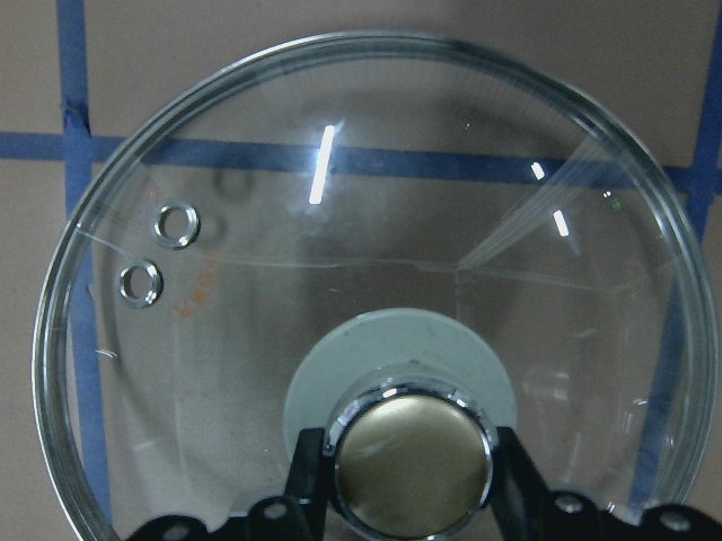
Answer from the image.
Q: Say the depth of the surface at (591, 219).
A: Close to 20.5 cm.
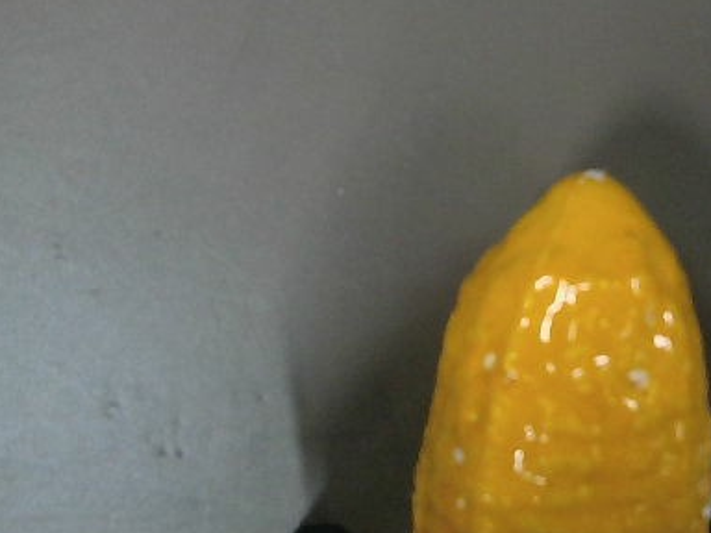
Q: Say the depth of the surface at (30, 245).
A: Close to 13.6 cm.
